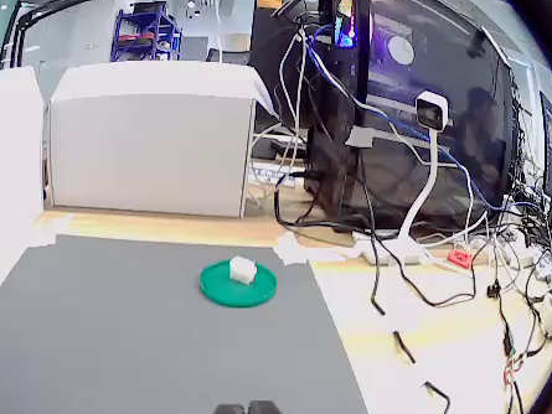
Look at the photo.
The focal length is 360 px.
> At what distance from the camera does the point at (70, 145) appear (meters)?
about 0.469 meters
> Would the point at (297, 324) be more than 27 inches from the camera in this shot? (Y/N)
N
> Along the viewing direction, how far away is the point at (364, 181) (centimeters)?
about 53.2 centimeters
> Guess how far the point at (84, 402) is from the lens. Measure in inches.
about 7.4 inches
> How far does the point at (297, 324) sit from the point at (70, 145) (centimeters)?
about 43.3 centimeters
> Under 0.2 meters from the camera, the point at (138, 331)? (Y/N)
N
